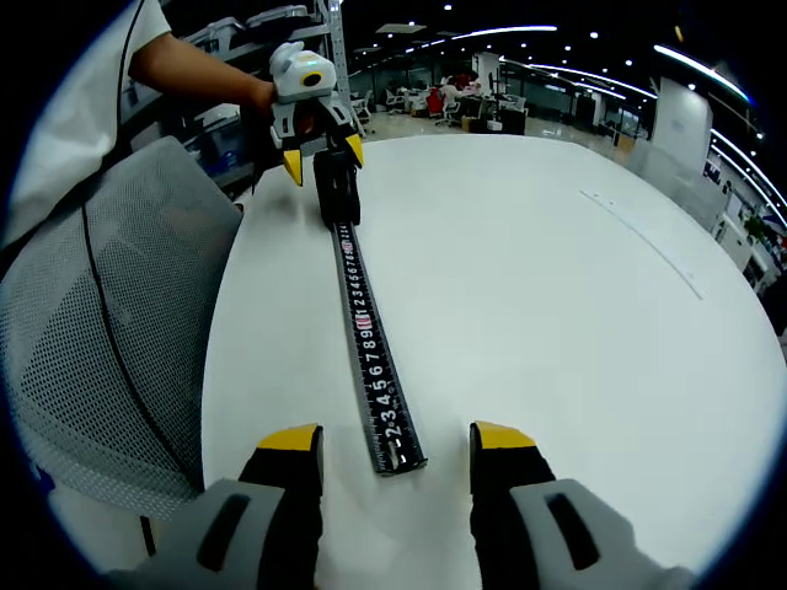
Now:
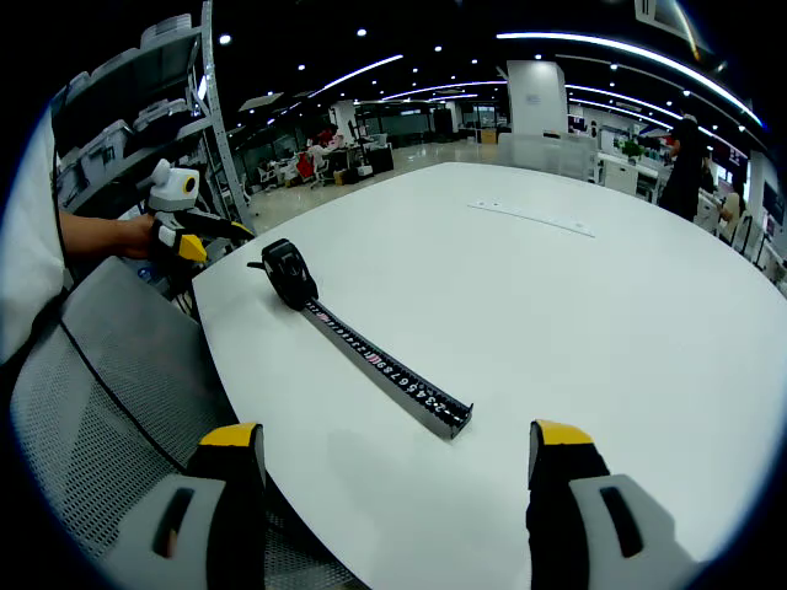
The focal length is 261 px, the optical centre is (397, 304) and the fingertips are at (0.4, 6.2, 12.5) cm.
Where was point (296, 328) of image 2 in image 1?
[317, 250]
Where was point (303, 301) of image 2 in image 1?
[336, 222]
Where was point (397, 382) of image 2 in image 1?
[367, 368]
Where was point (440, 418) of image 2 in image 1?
[382, 446]
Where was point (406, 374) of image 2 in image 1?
[385, 362]
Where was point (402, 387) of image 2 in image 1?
[368, 378]
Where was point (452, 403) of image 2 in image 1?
[410, 437]
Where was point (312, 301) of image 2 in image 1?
[349, 226]
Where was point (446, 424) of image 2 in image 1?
[382, 460]
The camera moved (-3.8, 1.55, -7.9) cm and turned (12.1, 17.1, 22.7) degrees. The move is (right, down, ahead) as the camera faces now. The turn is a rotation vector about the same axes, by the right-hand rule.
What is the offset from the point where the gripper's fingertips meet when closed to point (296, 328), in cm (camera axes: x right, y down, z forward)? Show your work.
In image 1: (317, 250)
Lens distortion: small
With the camera's turn undone = (317, 250) rotated by (-12.1, -17.1, -22.7) degrees = (217, 358)
Disparity in x = 217 - 296 = -79 px
Pixels from centre = 217 - 397 = -180 px
Depth = (focal length × move right - pixels from centre × move ahead) / disparity = (261 × (-3.8) - (-180) × (-7.9)) / (-79) = (-991.8 - 1422) / (-79) = -2413.8 / (-79) = 30.6 cm
Right of the camera ≈ -12.5 cm
Down from the camera ≈ 3.0 cm
From the fingertips = (right, down, depth) - fingertips = (-12.5, 3.0, 30.6) - (0.4, 6.2, 12.5) = (-12.9, -3.2, 18.1) cm
Between the fingers? no
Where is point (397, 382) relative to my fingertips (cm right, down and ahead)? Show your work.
In image 1: (367, 368)
Lens distortion: small
With the camera's turn undone = (367, 368) rotated by (-12.1, -17.1, -22.7) degrees = (323, 461)
Disparity in y = 461 - 382 = 79 px
Pixels from centre = 461 - 304 = 157 px
Depth = (focal length × move down - pixels from centre × move ahead) / disparity = (261 × 1.55 - 157 × (-7.9)) / 79 = (404.55 - (-1240.3)) / 79 = 1644.85 / 79 = 20.8 cm
Right of the camera ≈ 0.0 cm
Down from the camera ≈ 6.4 cm
From the fingertips = (right, down, depth) - fingertips = (0.0, 6.4, 20.8) - (0.4, 6.2, 12.5) = (-0.4, 0.2, 8.3) cm
Between the fingers? no
